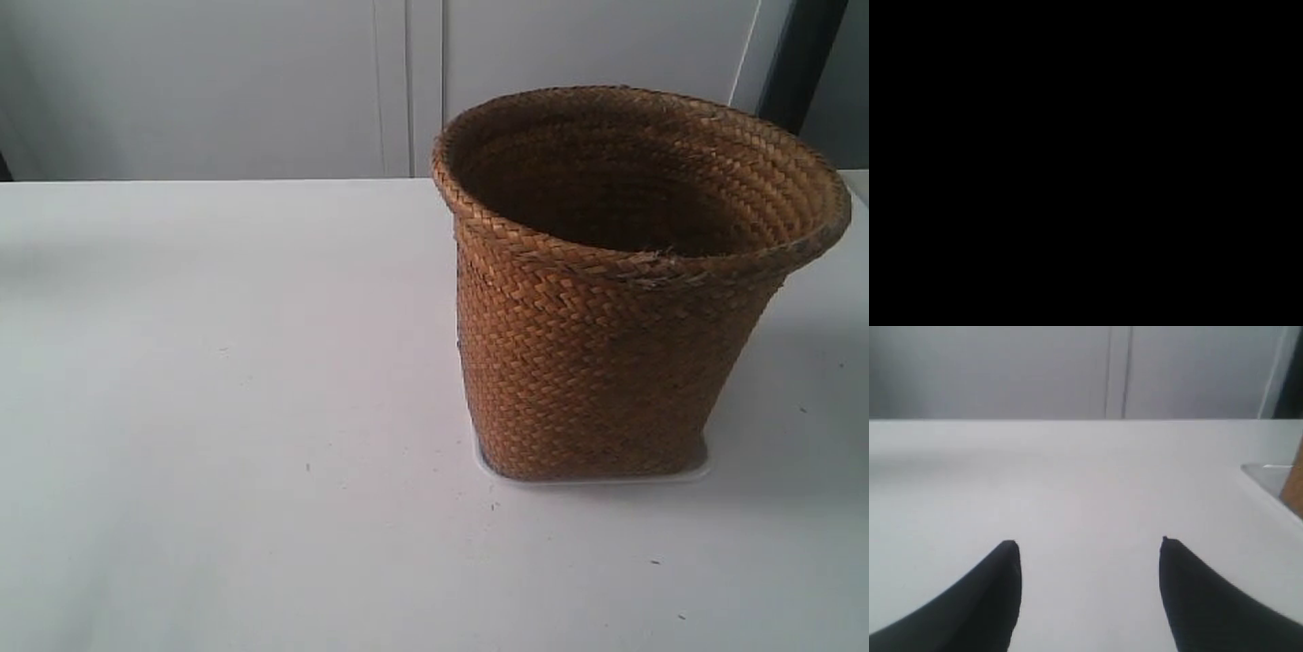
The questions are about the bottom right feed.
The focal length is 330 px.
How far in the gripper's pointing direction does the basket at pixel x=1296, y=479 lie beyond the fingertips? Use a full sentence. Counting only the direction the gripper points, the basket at pixel x=1296, y=479 is ahead of the jaw tips by 28.1 cm.
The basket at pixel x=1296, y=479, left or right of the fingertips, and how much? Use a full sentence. Relative to the jaws, the side-to-side position of the basket at pixel x=1296, y=479 is 25.6 cm to the right.
